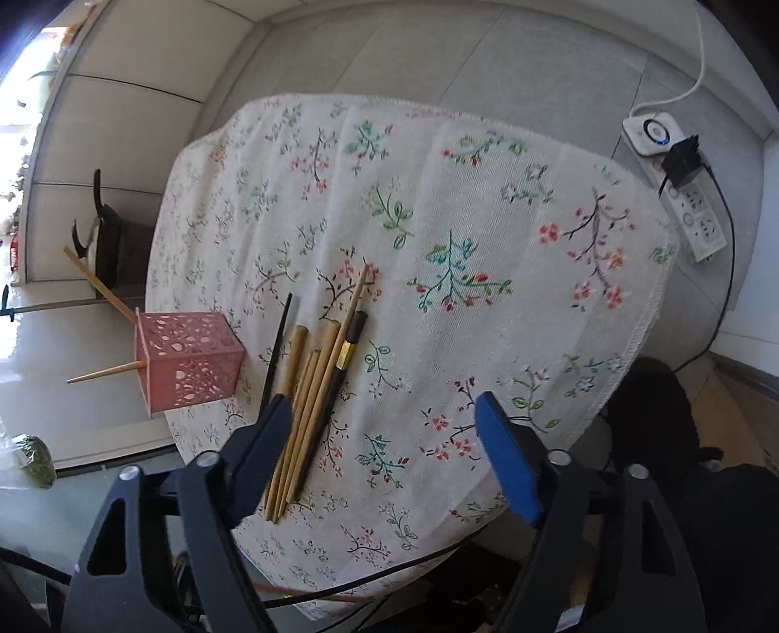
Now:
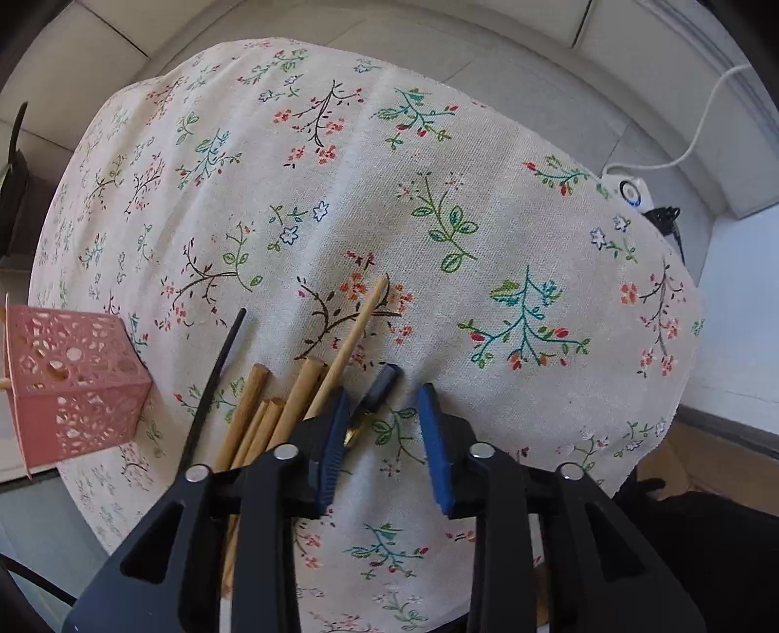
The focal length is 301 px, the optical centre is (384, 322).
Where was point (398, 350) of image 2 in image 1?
[375, 306]
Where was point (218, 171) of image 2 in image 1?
[266, 208]
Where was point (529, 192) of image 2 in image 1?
[446, 173]
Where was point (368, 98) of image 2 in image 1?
[339, 138]
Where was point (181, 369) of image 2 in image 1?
[261, 338]
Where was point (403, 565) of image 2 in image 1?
[392, 475]
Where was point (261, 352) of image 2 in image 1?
[302, 318]
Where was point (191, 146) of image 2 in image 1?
[247, 192]
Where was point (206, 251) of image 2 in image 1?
[268, 261]
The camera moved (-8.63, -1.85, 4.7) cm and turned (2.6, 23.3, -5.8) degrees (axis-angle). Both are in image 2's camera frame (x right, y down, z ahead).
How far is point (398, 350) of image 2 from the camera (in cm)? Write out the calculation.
In image 1: (375, 306)
Lens distortion: small
Corrected for the turn = (375, 306) rotated by (-2.6, -23.3, 5.8) degrees = (245, 311)
Shift in x = 245 − 398 = -153 px
Pixels from centre = 245 − 384 = -139 px
Depth = (focal length × move right − pixels from centre × move ahead) / shift = (301 × (-8.63) − (-139) × 4.7) / (-153) = (-2597.63 − (-653.3)) / (-153) = -1944.33 / (-153) = 12.7 cm
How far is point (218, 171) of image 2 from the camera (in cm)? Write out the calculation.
In image 1: (266, 208)
Lens distortion: too large to triangulate
Depth by eye ≈ 14.0 cm
